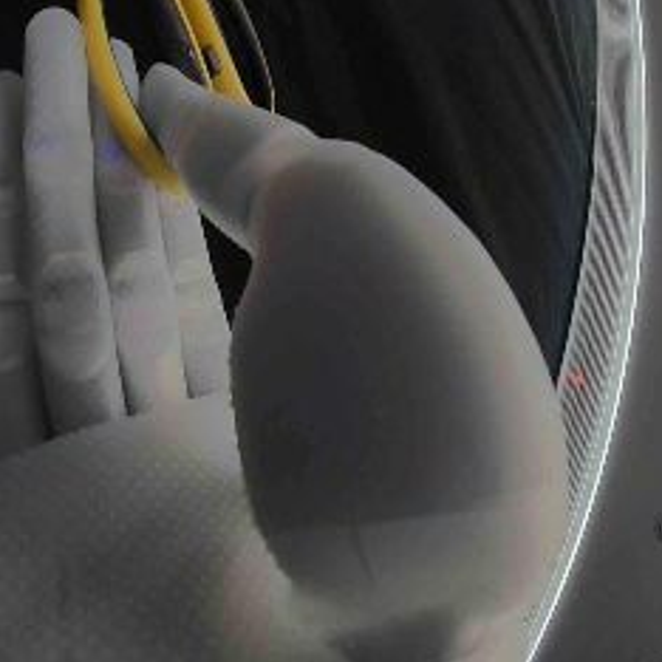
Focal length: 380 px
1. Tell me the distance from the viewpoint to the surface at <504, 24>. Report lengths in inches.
36.4 in.
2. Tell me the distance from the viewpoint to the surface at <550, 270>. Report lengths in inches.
48.7 in.
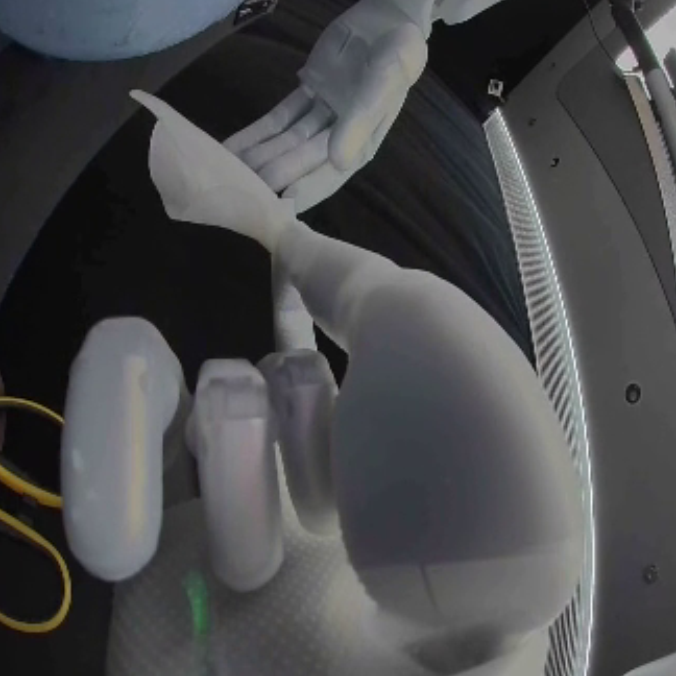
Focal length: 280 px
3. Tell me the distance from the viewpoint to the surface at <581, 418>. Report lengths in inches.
40.7 in.
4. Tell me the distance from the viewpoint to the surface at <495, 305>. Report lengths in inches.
50.1 in.
